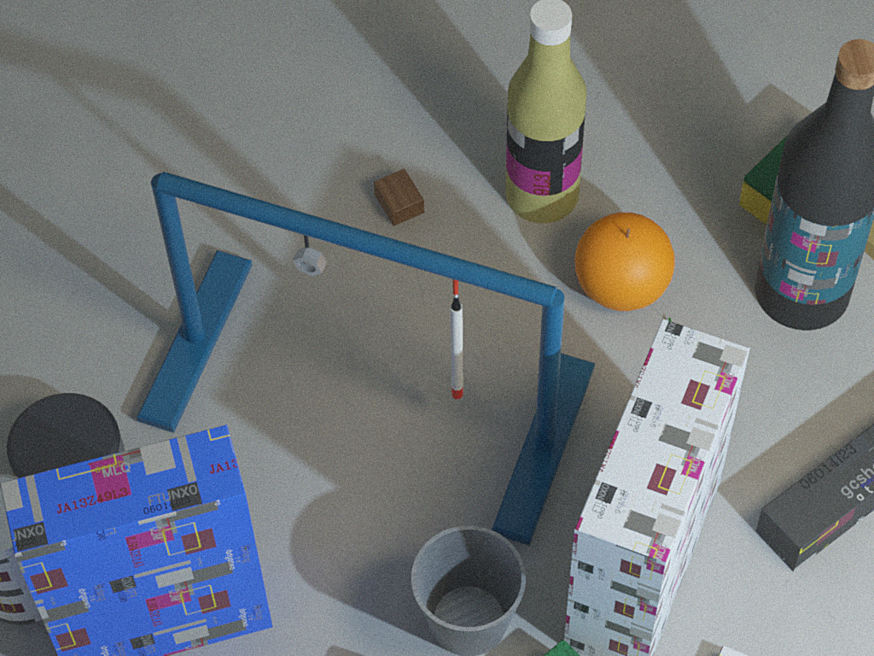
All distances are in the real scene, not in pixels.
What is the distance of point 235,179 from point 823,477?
21.22 inches

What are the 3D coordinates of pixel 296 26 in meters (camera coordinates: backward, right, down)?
(-1.871, -0.120, -0.258)

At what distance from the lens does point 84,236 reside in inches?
69.54

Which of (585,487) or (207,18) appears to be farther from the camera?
(207,18)

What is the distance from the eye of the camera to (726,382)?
4.790 feet

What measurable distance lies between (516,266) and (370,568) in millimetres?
285

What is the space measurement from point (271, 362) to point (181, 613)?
0.253 m

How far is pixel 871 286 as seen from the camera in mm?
1732

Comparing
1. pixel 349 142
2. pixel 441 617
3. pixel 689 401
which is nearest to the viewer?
pixel 689 401

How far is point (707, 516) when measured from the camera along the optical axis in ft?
5.357

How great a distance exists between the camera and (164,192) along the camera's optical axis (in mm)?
1516

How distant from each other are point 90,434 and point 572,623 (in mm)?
390

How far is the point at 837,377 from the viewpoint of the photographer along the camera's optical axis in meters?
1.691

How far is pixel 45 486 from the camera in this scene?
1.406m

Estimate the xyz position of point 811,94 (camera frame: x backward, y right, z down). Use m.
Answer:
(-1.828, 0.313, -0.195)

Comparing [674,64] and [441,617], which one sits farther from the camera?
[674,64]

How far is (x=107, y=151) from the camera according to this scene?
180.8 cm
